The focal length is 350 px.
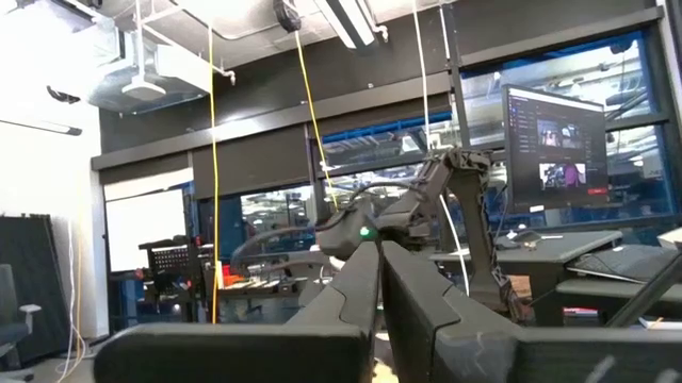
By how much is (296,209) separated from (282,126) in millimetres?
810

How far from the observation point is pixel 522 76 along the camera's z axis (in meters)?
2.81

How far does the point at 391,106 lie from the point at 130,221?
9.463 ft

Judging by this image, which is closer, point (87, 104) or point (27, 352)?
point (27, 352)

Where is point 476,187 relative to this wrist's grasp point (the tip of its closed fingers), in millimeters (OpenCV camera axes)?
(225, -32, 499)

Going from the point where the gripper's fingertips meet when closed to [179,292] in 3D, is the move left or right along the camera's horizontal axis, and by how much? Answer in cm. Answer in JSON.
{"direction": "left", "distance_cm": 106.3}

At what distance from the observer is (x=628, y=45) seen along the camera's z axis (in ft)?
8.51

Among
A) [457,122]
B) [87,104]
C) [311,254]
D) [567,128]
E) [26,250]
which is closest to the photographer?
[567,128]

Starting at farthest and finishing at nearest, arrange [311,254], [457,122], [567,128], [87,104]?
[87,104], [457,122], [311,254], [567,128]

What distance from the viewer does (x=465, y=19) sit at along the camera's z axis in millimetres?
2844

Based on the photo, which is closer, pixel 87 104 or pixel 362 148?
pixel 362 148

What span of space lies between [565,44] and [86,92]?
4183 millimetres

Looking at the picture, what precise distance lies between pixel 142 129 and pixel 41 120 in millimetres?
905

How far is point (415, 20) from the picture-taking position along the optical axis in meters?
2.97

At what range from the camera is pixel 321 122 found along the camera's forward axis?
3267 mm

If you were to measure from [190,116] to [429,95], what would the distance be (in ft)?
7.99

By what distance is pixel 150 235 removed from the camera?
3.48 metres

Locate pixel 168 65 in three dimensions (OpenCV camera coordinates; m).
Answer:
(-1.425, -1.058, 2.786)

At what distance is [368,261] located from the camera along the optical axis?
3.46 inches

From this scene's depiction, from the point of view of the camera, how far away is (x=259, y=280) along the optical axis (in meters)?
2.26

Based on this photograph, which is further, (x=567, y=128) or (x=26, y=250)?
(x=26, y=250)

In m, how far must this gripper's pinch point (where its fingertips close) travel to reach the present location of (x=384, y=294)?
0.02

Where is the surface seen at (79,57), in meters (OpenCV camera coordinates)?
(-2.212, -1.149, 2.851)

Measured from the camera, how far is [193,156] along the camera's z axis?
3590 millimetres

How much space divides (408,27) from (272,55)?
132.7 centimetres

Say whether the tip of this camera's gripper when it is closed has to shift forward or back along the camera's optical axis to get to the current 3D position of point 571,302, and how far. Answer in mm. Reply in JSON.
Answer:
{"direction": "forward", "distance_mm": 734}

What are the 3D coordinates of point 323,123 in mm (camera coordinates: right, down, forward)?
(-194, -674, 3260)
